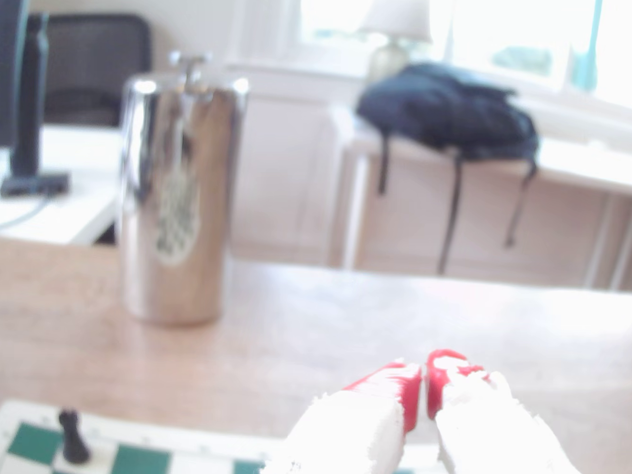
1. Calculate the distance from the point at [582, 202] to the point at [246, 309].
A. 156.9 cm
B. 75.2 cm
A.
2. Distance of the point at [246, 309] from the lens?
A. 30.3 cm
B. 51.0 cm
B.
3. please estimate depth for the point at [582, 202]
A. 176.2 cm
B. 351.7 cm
A.
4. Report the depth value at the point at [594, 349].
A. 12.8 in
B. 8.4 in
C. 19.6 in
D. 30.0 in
C.
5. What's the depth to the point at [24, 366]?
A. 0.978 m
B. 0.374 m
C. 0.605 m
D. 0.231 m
B.
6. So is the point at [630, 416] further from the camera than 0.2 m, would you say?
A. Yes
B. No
A.
